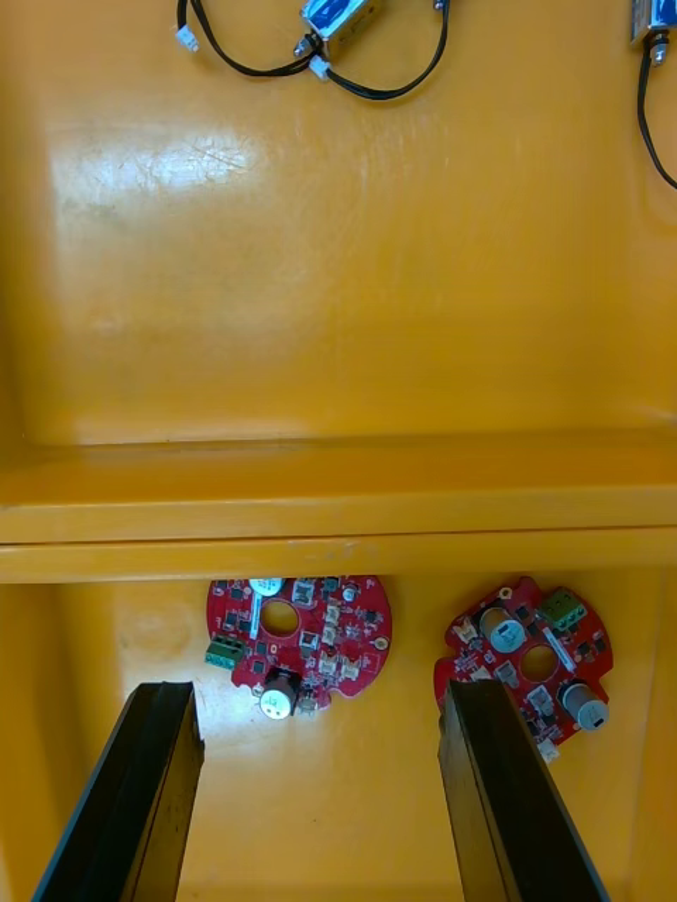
How wide must the gripper open to fit around the green connector at [226, 653]? 17mm
